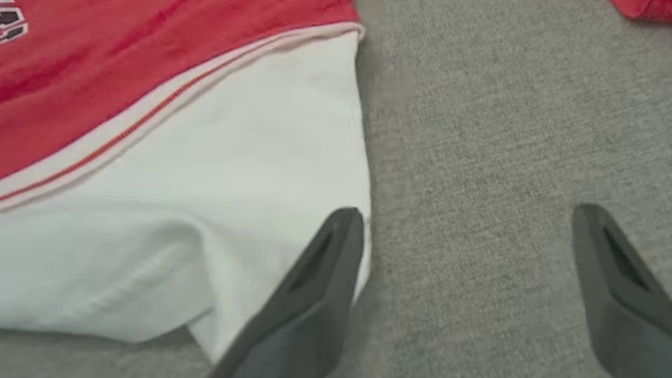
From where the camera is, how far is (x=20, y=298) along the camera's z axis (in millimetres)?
159

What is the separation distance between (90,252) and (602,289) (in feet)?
0.42

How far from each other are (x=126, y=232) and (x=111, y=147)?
0.05m

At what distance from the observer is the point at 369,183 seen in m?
0.15

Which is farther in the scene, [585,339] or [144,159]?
[144,159]

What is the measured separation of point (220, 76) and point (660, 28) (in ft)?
0.50

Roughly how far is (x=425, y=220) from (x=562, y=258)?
0.04 metres

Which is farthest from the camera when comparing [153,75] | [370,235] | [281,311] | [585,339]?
[153,75]

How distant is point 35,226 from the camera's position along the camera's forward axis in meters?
0.16

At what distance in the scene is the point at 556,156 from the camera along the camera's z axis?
0.471 ft

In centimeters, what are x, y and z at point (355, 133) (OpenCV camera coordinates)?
(0.6, -1.7, 16.5)

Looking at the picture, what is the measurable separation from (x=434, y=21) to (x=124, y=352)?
0.15 metres

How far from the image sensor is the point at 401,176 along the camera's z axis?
155 millimetres

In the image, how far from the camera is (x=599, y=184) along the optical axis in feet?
0.44

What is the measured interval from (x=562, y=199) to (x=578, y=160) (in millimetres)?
14

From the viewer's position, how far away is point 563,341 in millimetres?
116

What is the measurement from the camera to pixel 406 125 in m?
0.17

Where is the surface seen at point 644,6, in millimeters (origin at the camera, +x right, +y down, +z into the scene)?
(103, -61, 159)

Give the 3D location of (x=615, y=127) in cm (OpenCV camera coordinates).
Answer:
(8.2, -1.8, 14.3)

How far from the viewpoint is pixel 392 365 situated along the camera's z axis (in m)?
0.13

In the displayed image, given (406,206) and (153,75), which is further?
(153,75)

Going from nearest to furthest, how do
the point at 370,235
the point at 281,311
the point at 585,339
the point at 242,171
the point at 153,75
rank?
the point at 281,311 → the point at 585,339 → the point at 370,235 → the point at 242,171 → the point at 153,75

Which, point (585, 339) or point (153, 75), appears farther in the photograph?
point (153, 75)
